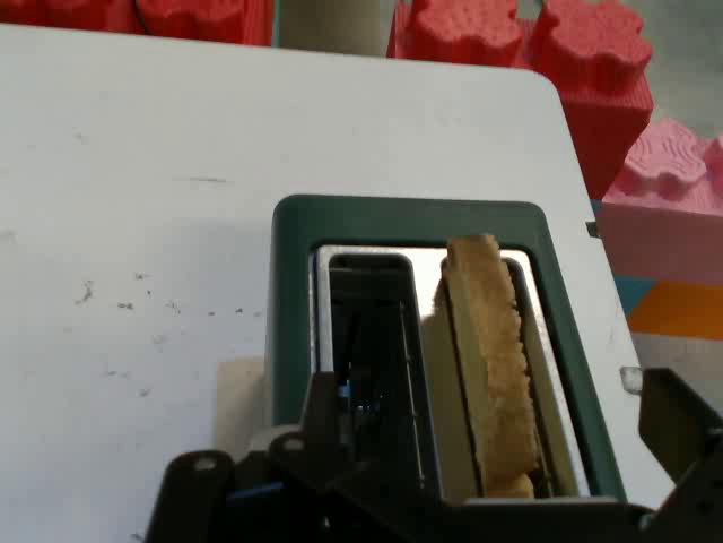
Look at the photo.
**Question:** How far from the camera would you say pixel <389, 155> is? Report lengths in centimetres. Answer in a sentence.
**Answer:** It's 55.8 centimeters away.

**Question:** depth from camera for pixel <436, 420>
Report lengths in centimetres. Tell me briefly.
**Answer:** Close to 24.9 centimeters.

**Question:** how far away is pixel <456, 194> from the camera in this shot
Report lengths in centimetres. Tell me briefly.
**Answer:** 54.2 centimeters.

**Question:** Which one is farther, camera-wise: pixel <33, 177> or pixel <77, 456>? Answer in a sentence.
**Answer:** It's pixel <33, 177>.

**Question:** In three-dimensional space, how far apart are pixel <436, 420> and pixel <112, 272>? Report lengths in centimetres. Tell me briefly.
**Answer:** roughly 29.1 centimeters

